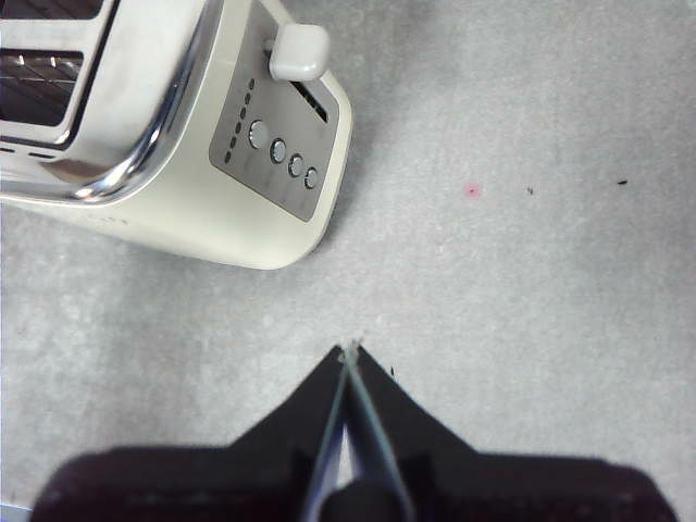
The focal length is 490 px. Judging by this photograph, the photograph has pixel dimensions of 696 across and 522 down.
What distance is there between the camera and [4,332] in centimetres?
46.8

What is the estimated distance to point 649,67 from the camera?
0.312 meters

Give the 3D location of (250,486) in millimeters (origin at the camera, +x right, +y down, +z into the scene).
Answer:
(-11, 25, 53)

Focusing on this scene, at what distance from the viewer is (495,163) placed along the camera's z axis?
13.14 inches

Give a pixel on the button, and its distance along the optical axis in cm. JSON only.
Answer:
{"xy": [258, 135], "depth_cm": 25.1}

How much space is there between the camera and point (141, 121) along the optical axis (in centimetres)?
20.3

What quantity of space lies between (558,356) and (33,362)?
444mm

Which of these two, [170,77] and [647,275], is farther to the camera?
[647,275]

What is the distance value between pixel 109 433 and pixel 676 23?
510 millimetres

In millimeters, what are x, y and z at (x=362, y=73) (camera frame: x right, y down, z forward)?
(5, -145, 382)

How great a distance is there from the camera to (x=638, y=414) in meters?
0.279

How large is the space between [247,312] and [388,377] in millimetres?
286

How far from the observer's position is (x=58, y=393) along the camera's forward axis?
43.2 cm

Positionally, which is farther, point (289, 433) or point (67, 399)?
point (67, 399)

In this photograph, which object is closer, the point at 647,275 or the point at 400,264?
the point at 647,275

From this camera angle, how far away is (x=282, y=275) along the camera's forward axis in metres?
0.375

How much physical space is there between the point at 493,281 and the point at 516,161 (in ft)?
0.270

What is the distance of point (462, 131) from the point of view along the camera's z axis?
346 millimetres
